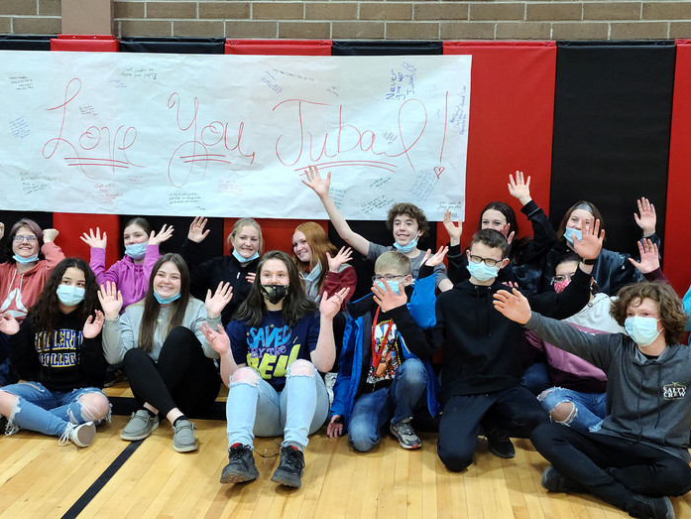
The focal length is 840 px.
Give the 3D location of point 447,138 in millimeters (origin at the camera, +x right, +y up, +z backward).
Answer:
(642, 764, -5358)

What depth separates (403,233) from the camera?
4906 mm

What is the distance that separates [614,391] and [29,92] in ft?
13.3

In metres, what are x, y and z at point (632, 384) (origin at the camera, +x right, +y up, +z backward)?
(1.23, -0.54, -3.69)

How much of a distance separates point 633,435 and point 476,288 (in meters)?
0.99

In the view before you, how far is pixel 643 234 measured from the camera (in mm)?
5242

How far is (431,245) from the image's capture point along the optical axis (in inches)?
215

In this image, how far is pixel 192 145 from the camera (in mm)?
5492

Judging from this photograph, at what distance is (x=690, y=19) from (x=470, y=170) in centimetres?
163

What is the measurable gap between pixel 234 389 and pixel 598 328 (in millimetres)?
1973

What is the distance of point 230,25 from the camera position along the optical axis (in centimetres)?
553

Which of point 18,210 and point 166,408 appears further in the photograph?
point 18,210

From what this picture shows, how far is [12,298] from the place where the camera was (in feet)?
16.8

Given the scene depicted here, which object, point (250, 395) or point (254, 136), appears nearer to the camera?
point (250, 395)

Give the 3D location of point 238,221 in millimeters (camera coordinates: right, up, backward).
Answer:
(-679, 238, -5315)

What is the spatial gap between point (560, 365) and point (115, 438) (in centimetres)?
235

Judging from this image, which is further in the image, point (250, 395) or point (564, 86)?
point (564, 86)

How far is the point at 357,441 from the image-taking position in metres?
4.10

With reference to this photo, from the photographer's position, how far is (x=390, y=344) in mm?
4350

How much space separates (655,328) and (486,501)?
1016 millimetres

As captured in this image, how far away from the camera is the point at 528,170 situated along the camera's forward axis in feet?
17.6
